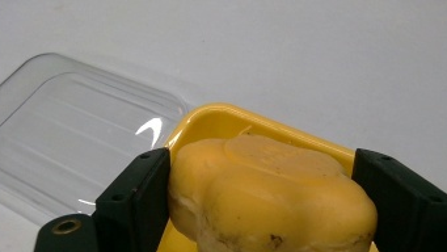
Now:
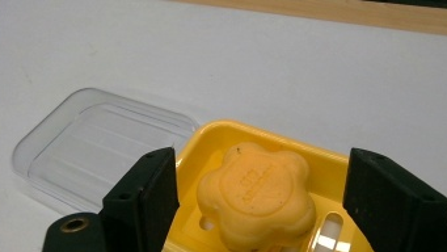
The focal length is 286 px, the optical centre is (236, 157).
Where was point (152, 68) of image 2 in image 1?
[131, 29]
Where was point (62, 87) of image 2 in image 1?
[19, 49]
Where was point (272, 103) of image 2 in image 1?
[276, 78]
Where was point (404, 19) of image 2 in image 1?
out of view
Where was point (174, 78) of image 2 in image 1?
[158, 42]
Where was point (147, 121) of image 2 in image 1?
[124, 97]
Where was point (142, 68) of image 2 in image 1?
[118, 29]
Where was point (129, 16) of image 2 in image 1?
out of view
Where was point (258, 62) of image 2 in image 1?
[260, 26]
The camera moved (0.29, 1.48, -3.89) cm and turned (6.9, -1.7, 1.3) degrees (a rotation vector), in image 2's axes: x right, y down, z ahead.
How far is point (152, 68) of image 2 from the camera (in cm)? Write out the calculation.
In image 1: (131, 29)
Lens distortion: small
With the camera's turn undone = (131, 29) rotated by (-6.9, 1.7, -1.3) degrees = (143, 72)
Shift in x = 143 - 152 = -9 px, too small to triangulate
Depth by eye: about 29.0 cm
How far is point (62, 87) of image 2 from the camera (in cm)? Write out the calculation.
In image 1: (19, 49)
Lens distortion: small
With the camera's turn undone = (19, 49) rotated by (-6.9, 1.7, -1.3) degrees = (38, 93)
Shift in x = 38 - 62 = -24 px
Pixels from centre = 38 - 236 = -198 px
Depth = (focal length * move right - pixels from centre * move ahead) / shift = (286 * 0.29 - (-198) * (-3.89)) / (-24) = (82.94 - 770.22) / (-24) = -687.28 / (-24) = 28.6 cm
